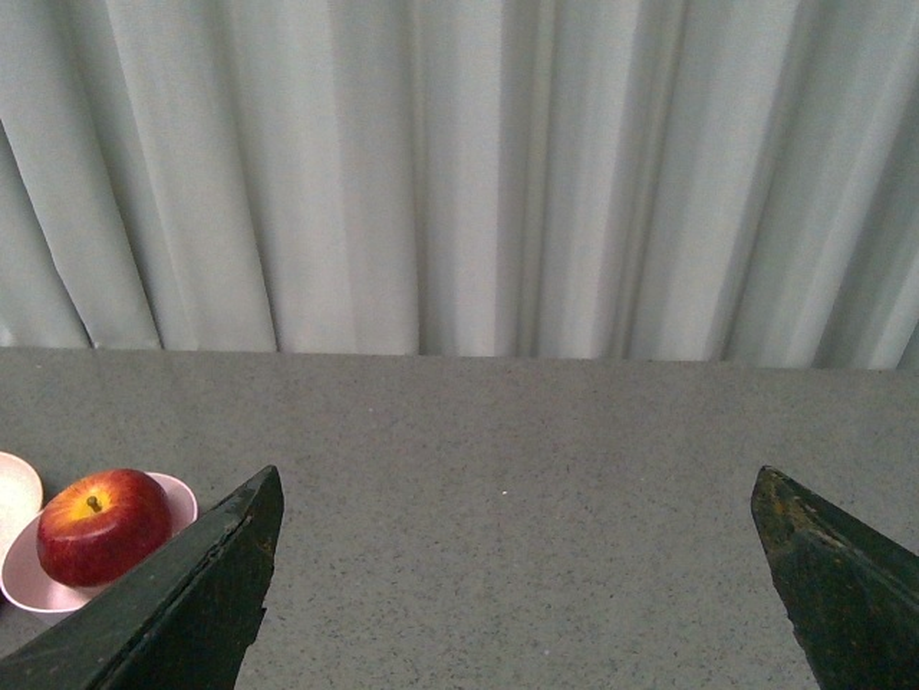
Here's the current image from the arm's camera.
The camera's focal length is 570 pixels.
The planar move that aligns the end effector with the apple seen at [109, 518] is 242 millimeters left and 215 millimeters down.
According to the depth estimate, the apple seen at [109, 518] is 377 millimeters from the camera.
